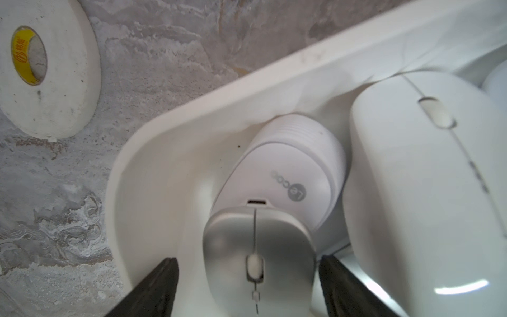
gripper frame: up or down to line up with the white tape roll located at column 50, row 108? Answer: Up.
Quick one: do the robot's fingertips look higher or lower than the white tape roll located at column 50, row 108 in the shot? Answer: Lower.
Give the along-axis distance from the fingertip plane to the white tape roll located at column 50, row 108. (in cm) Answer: 9 cm.
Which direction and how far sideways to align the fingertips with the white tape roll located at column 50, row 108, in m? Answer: 0.16 m to the left.
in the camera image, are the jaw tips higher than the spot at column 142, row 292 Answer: Yes.
